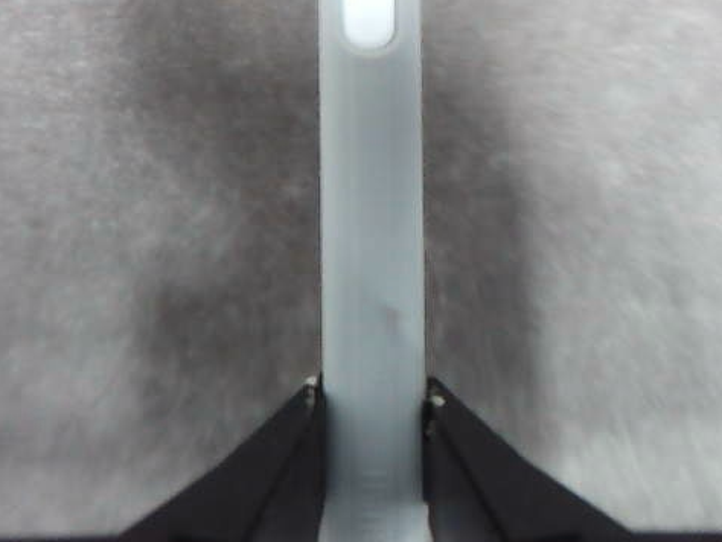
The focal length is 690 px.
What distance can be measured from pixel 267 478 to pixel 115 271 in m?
0.09

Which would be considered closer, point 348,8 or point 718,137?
point 348,8

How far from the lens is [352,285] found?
4.54 inches

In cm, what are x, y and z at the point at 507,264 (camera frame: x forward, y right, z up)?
(17.2, 3.7, 0.2)

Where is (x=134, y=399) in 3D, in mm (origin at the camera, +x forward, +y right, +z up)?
(155, -50, -29)

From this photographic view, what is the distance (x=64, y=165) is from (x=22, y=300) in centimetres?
3.3

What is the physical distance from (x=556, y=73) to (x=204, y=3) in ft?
0.31

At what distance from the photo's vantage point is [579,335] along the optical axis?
0.17m

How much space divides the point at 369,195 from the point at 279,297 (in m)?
0.06

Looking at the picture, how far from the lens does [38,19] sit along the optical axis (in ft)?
0.56

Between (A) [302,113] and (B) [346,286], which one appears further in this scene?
(A) [302,113]

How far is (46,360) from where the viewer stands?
15.5cm

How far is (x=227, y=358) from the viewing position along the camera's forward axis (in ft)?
0.52

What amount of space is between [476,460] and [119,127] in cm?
11.9

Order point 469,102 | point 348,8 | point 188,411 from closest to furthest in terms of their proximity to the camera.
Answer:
1. point 348,8
2. point 188,411
3. point 469,102

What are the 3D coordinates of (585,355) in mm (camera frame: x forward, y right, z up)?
(170, 55, -21)

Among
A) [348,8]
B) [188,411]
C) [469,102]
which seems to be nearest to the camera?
[348,8]

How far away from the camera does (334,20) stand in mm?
115

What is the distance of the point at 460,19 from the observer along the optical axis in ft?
0.60

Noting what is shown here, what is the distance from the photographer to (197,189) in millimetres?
166

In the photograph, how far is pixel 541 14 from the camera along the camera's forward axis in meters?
0.19

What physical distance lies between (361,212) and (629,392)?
0.308 ft

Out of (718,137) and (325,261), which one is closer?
(325,261)
